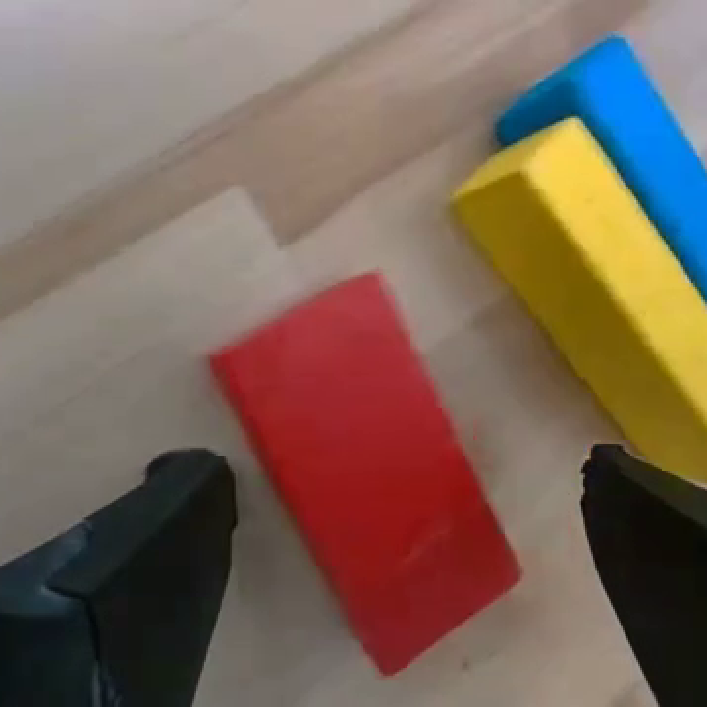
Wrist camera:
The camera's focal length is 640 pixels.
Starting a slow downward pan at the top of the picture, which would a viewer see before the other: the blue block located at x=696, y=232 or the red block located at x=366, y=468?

The blue block.

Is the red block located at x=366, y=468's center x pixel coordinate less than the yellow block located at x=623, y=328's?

Yes.

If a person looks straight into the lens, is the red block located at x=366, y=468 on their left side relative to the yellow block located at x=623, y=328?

No.

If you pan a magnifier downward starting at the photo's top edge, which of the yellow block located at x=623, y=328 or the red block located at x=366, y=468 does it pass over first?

The yellow block.

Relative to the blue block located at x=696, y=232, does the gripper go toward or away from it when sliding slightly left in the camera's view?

Away from.

